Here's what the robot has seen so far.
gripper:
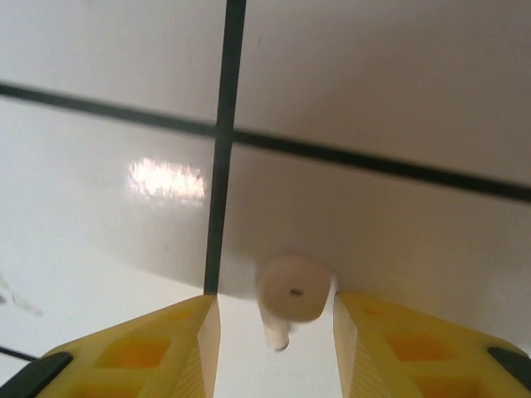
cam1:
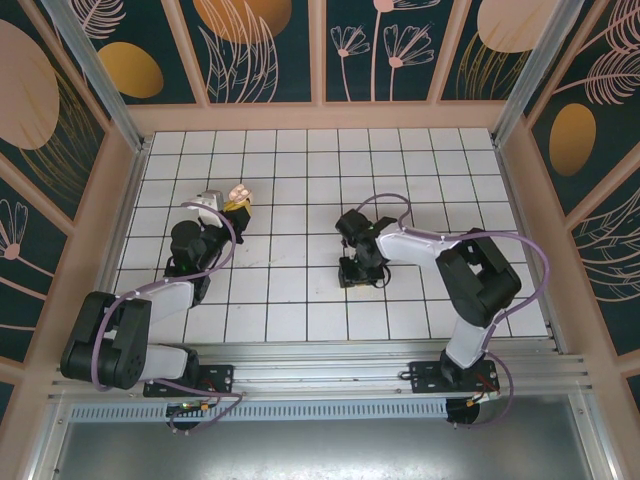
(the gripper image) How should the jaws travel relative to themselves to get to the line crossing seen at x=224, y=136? Left by 0.5 in, up by 1.7 in and forward by 0.4 in.
